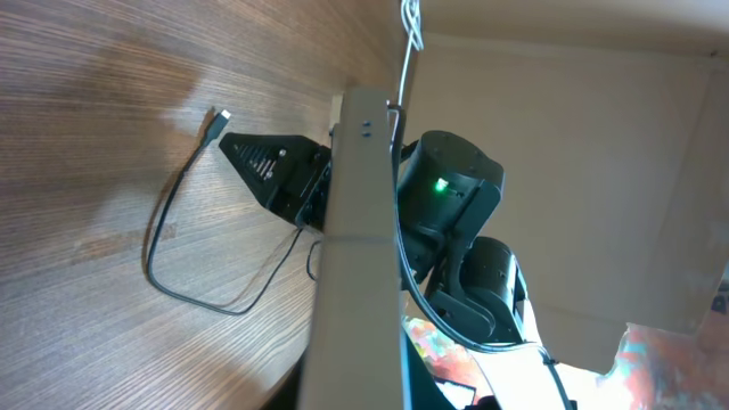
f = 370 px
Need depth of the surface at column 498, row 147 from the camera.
942 mm
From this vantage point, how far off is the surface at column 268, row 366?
576 mm
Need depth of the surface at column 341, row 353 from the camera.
61 mm
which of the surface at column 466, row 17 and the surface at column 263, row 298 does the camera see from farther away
the surface at column 466, row 17
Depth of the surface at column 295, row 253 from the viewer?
577 mm
